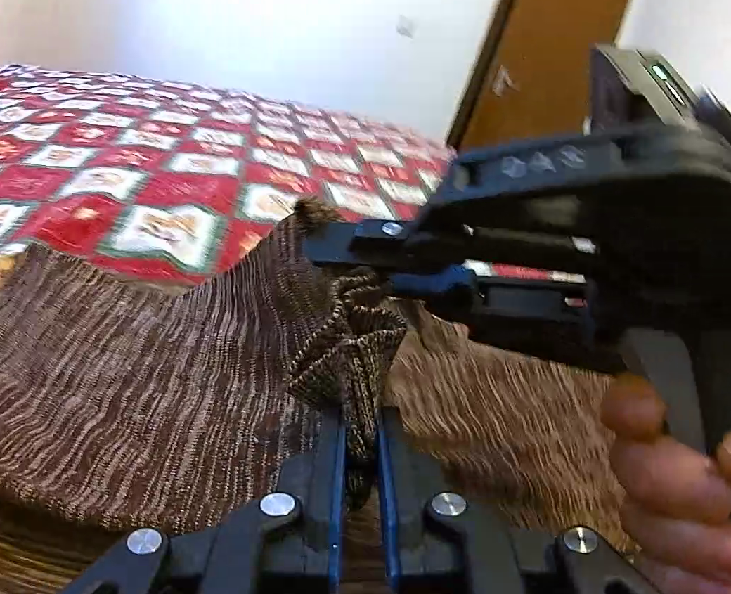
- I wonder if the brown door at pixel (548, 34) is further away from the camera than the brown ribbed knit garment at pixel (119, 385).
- Yep.
